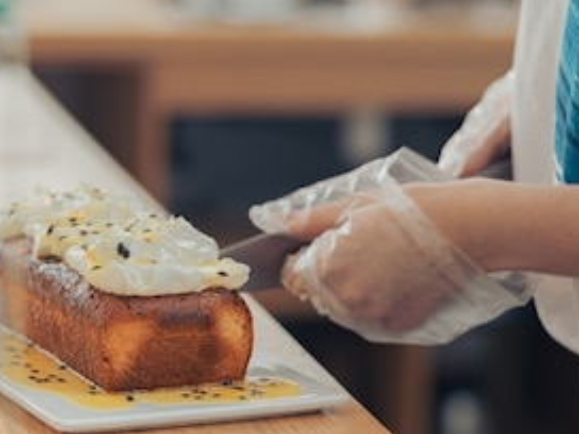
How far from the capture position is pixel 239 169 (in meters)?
3.67

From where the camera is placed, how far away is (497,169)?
5.42 ft

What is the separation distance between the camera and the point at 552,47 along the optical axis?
5.02 feet

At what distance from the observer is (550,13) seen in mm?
1533

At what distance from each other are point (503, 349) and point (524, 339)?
0.06 m

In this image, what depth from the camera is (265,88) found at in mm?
3315

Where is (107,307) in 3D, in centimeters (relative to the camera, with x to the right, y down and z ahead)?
(-13, 6, 130)

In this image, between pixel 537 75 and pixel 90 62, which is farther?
pixel 90 62

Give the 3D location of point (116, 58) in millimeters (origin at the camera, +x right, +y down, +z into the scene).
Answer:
(-310, -283, 3255)

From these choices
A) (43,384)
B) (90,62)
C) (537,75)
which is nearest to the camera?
(43,384)

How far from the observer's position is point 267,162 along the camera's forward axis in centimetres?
369

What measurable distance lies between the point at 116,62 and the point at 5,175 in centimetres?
133

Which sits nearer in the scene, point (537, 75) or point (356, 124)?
point (537, 75)

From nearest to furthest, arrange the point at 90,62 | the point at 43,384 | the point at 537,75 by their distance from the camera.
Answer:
the point at 43,384 → the point at 537,75 → the point at 90,62

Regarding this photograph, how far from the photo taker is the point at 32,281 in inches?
55.1

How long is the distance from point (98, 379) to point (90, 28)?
6.61ft

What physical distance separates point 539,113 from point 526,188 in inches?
9.7

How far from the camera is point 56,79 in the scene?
370cm

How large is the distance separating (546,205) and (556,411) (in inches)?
100

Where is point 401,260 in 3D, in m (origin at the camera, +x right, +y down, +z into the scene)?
(0.08, 0.03, 1.33)

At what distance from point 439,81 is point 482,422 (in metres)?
0.72

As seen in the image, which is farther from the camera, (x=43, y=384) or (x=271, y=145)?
(x=271, y=145)

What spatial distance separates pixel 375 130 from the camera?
12.1 feet
